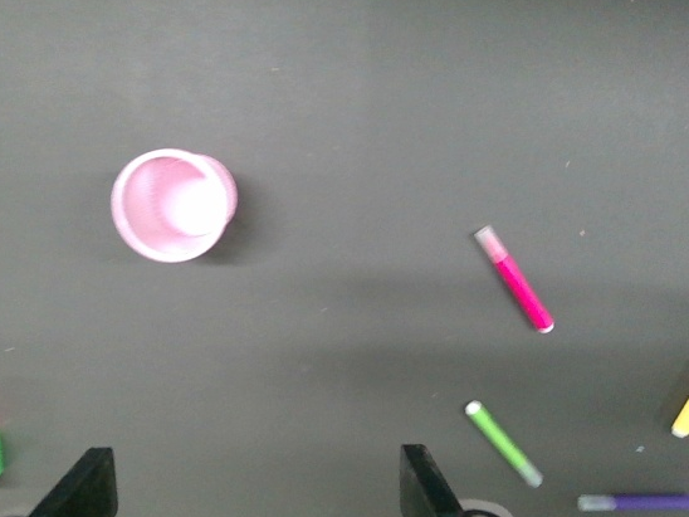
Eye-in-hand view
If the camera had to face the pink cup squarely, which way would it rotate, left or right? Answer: Left.
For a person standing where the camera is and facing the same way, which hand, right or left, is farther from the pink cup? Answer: Right.
